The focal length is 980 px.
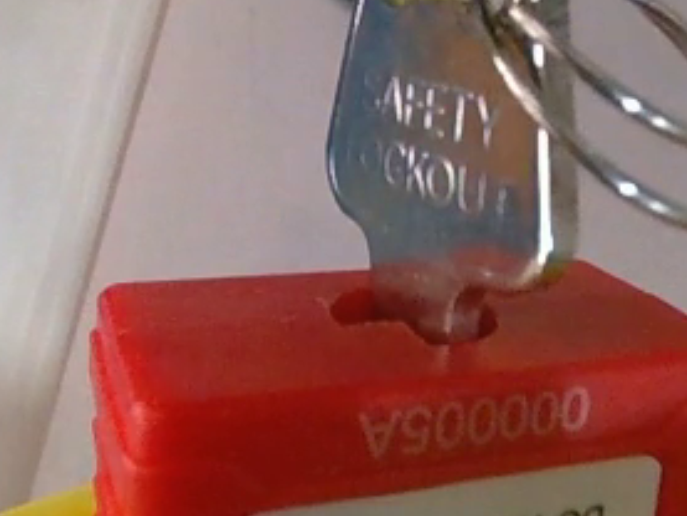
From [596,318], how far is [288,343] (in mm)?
21

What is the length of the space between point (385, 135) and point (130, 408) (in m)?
0.026

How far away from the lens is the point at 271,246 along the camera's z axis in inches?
16.41

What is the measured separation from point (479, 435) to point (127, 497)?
0.063 feet

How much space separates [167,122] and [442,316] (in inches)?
19.46

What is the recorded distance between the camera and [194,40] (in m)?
0.536

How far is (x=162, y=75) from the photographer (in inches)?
22.04

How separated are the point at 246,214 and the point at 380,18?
378 millimetres

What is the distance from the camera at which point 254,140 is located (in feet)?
1.484

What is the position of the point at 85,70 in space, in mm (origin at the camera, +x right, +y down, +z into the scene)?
(-153, -112, 575)

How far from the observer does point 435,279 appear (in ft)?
0.205

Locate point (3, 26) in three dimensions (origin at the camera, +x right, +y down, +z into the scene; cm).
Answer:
(-19.4, -13.2, 54.8)

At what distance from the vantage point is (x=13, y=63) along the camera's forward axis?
552mm

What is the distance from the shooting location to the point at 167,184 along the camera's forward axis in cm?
51.9

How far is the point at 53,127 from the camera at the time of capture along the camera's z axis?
1.858 ft

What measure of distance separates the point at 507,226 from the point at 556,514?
17 millimetres

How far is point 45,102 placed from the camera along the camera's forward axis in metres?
0.564

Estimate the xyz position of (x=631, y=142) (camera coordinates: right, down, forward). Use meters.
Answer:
(0.082, -0.033, 0.273)
